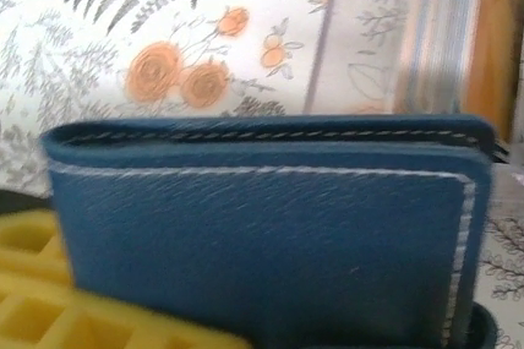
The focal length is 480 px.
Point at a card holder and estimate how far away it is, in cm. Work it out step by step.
Location: (287, 233)
Opposite edges: (65, 244), (481, 235)
Size in the image = √((481 - 65)² + (244 - 235)²) = 416 px
True size ≈ 7.2 cm
Distance from the camera = focal length · true size / size in the image = 480 · 7.2 / 416 = 8.3 cm
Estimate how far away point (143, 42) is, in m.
0.293
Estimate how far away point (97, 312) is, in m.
0.089
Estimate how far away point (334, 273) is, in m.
0.081
